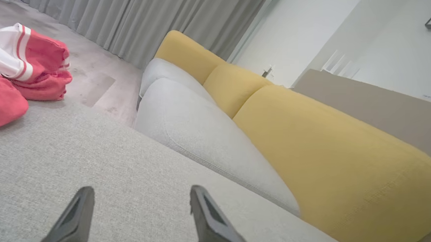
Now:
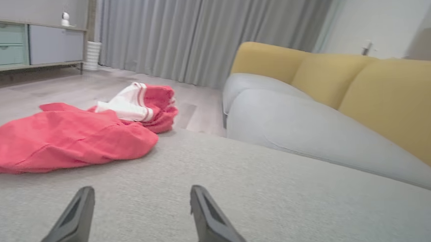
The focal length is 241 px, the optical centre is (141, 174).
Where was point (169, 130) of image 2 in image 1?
[56, 100]
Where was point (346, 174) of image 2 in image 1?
[224, 187]
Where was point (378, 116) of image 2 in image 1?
[260, 133]
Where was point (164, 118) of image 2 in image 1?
[48, 82]
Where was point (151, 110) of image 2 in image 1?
[31, 68]
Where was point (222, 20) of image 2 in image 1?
out of view
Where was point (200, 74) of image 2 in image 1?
[126, 47]
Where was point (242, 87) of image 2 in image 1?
[160, 74]
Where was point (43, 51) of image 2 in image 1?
out of view
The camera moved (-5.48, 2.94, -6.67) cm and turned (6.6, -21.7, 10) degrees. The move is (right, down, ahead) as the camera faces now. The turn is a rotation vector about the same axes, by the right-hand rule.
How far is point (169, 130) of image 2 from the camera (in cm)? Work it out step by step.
Match in image 1: (56, 100)
Lens distortion: small
Without the rotation = (56, 100) rotated by (-6.6, 21.7, -10) degrees = (143, 140)
Shift in x = 143 - 169 = -26 px
Pixels from centre = 143 - 141 = 2 px
Depth = (focal length * move right - pixels from centre * move ahead) / shift = (241 * (-5.48) - 2 * (-6.67)) / (-26) = (-1320.68 - (-13.34)) / (-26) = -1307.34 / (-26) = 50.3 cm
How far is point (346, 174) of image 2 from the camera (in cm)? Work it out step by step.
Match in image 1: (224, 187)
Lens distortion: too large to triangulate
Depth by eye: about 41.3 cm
